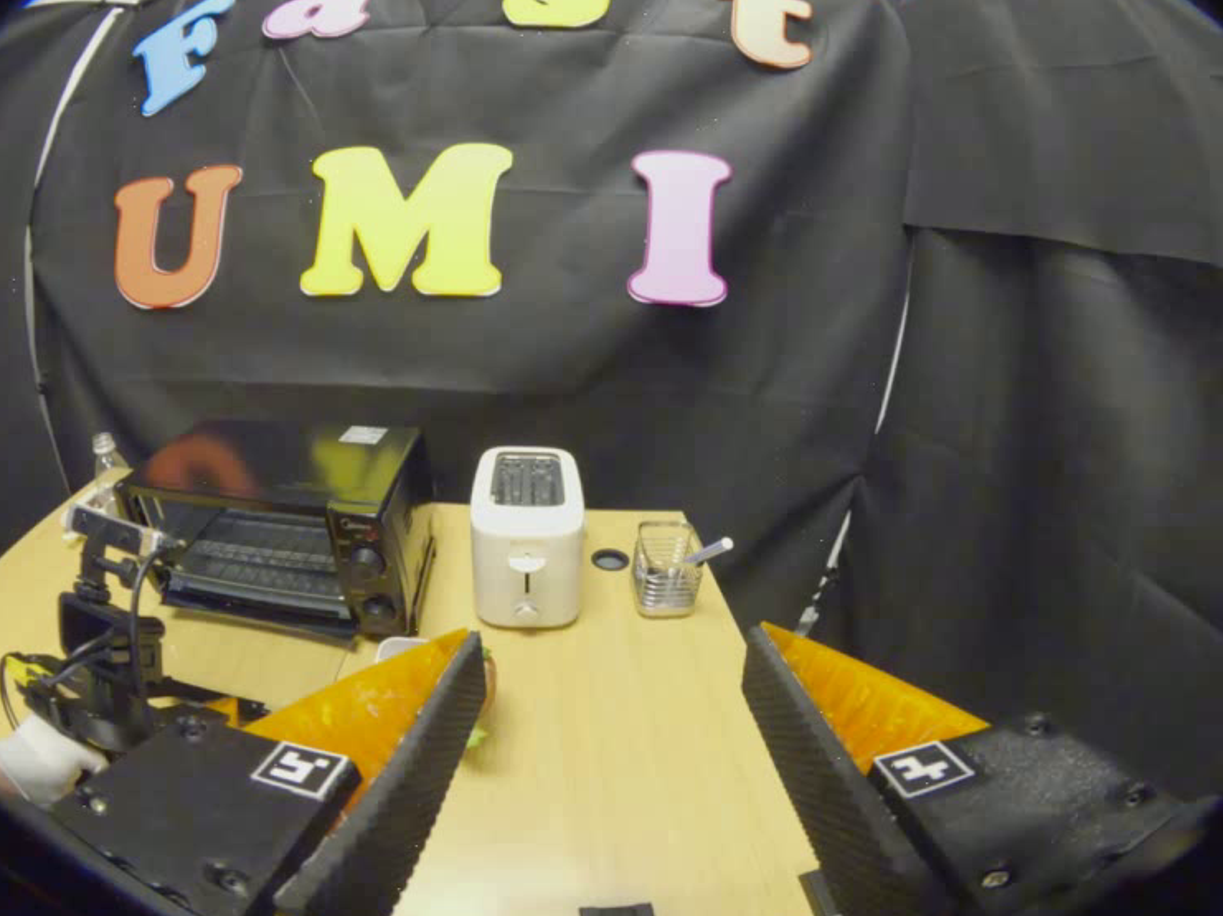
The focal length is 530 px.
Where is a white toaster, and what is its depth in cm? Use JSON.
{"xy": [527, 484], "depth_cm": 59.0}
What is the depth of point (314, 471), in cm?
50.2
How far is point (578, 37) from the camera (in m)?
0.678
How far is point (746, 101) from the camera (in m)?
0.732
